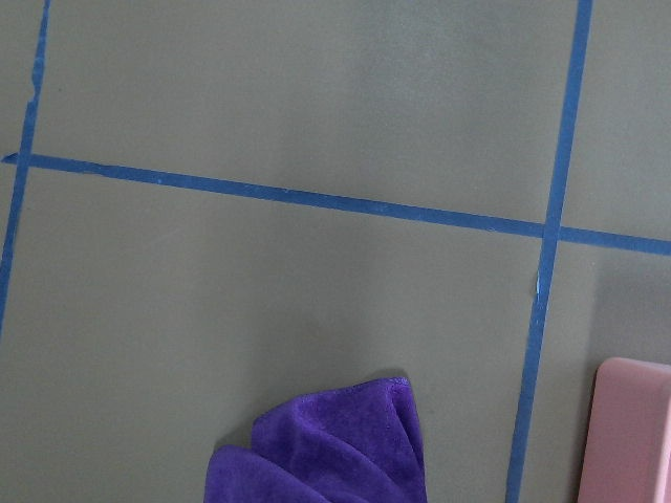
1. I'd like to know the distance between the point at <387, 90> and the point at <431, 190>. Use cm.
8cm.
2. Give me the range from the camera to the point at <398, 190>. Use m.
0.35m.
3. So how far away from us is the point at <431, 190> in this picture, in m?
0.34m.
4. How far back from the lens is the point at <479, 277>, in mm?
340mm.
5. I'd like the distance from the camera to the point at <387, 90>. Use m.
0.35m.
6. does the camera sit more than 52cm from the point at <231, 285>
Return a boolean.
False
